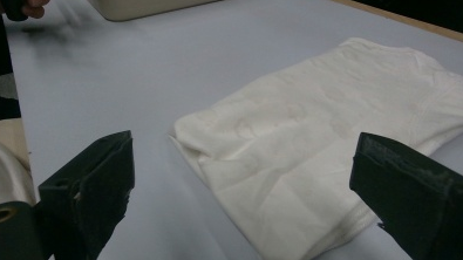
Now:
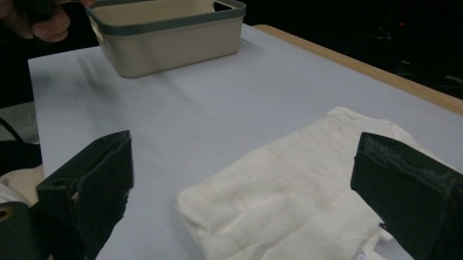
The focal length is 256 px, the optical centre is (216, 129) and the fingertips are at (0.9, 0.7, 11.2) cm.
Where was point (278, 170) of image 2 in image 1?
[289, 96]
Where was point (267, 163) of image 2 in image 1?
[277, 89]
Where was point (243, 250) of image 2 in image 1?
[253, 175]
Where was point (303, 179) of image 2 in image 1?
[318, 105]
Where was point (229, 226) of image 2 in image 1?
[236, 153]
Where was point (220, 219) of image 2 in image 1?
[226, 146]
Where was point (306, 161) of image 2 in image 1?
[320, 87]
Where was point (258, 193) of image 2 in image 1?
[267, 120]
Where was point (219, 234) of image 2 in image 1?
[225, 160]
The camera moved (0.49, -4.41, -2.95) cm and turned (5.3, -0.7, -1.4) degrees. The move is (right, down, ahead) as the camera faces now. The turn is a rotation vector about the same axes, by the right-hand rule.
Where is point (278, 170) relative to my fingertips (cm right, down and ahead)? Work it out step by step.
In image 1: (289, 96)
Lens distortion: small
With the camera's turn undone = (289, 96) rotated by (-5.3, 0.7, 1.4) degrees = (292, 122)
Shift in y = 122 - 170 = -48 px
Pixels from centre = 122 - 129 = -7 px
Depth = (focal length * move down - pixels from centre * move ahead) / shift = (256 * (-4.41) - (-7) * (-2.95)) / (-48) = (-1128.96 - 20.65) / (-48) = -1149.61 / (-48) = 24.0 cm
Right of the camera = (x - centre x) * depth / focal length = (278 - 216) * 24.0 / 256 = 5.8 cm
Down from the camera = (y - centre y) * depth / focal length = (170 - 129) * 24.0 / 256 = 3.8 cm
From the fingertips = (right, down, depth) - fingertips = (5.8, 3.8, 24.0) - (0.9, 0.7, 11.2) = (4.9, 3.1, 12.8) cm
Between the fingers? no
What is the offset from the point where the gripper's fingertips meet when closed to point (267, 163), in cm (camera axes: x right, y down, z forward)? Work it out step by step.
In image 1: (277, 89)
Lens distortion: small
With the camera's turn undone = (277, 89) rotated by (-5.3, 0.7, 1.4) degrees = (280, 114)
Shift in y = 114 - 163 = -49 px
Pixels from centre = 114 - 129 = -15 px
Depth = (focal length * move down - pixels from centre * move ahead) / shift = (256 * (-4.41) - (-15) * (-2.95)) / (-49) = (-1128.96 - 44.25) / (-49) = -1173.21 / (-49) = 23.9 cm
Right of the camera = (x - centre x) * depth / focal length = (267 - 216) * 23.9 / 256 = 4.8 cm
Down from the camera = (y - centre y) * depth / focal length = (163 - 129) * 23.9 / 256 = 3.2 cm
From the fingertips = (right, down, depth) - fingertips = (4.8, 3.2, 23.9) - (0.9, 0.7, 11.2) = (3.9, 2.5, 12.7) cm
Between the fingers? no
